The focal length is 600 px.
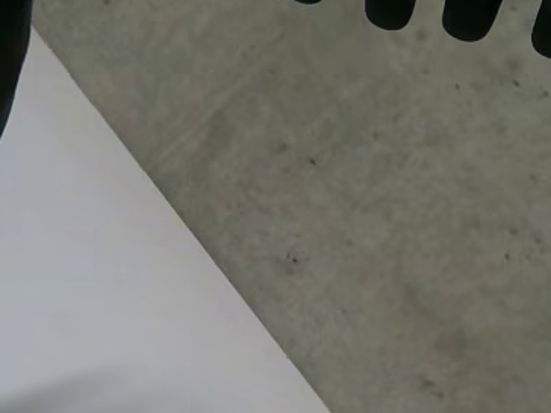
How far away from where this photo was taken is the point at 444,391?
642 mm

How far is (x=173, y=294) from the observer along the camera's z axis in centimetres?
54.9

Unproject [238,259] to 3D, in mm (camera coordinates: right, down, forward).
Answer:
(-44, 64, 718)

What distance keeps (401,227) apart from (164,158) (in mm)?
306

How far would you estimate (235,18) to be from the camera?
742 mm

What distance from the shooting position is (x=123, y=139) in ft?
2.534

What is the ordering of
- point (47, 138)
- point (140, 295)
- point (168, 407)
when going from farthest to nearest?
1. point (47, 138)
2. point (140, 295)
3. point (168, 407)

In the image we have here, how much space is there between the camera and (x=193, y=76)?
752 millimetres

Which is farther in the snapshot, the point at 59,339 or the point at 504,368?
the point at 504,368

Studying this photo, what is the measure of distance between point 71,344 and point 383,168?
42.0 cm

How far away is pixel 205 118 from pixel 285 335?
0.922 ft

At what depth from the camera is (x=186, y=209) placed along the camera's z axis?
74.1 centimetres

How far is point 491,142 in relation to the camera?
0.649m

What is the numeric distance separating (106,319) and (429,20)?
0.486 m

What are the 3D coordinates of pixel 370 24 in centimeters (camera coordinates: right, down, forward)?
(10.9, -20.8, 69.6)

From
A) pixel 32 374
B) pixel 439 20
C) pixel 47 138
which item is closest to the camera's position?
pixel 32 374

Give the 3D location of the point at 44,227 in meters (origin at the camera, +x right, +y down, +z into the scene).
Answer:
(-0.171, 0.016, 0.443)

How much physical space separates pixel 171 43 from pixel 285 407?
467mm

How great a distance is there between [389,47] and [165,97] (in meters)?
0.281

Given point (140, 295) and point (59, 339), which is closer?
point (59, 339)

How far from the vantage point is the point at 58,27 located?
81.2 cm

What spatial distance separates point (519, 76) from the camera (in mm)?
646

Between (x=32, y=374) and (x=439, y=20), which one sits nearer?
(x=32, y=374)
